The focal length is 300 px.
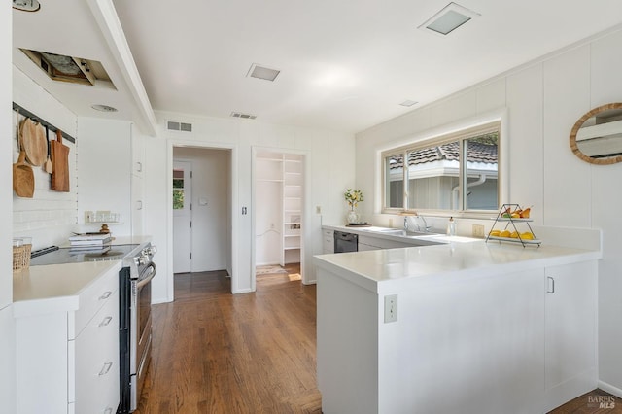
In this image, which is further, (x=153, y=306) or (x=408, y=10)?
(x=153, y=306)

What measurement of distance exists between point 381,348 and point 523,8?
2.10 meters

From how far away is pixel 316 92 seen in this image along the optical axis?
10.4 ft

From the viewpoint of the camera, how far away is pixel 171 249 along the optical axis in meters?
3.85

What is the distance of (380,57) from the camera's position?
7.86 ft

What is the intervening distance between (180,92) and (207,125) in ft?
2.85

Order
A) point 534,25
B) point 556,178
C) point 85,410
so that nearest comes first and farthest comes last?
point 85,410, point 534,25, point 556,178

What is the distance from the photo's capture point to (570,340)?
1.88 m

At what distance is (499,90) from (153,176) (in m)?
3.92

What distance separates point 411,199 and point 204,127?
9.72ft

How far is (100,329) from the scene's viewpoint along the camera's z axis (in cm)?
144

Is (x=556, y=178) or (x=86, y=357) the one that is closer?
(x=86, y=357)

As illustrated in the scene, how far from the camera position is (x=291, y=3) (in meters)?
1.76

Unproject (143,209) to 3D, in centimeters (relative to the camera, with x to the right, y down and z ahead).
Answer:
(-208, 3, 370)

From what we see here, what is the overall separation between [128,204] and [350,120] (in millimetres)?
2948

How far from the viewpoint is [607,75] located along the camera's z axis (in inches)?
79.5

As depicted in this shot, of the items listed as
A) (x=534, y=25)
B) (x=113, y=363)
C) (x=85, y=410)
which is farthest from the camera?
(x=534, y=25)

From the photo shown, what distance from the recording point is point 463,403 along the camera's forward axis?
143 cm

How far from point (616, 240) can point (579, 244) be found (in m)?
0.19

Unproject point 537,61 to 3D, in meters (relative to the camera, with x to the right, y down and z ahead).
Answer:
(1.82, -1.17, 2.39)

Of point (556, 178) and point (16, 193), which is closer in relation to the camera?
point (16, 193)

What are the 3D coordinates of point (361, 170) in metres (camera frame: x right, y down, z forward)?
(0.81, -0.59, 4.85)

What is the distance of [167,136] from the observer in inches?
152
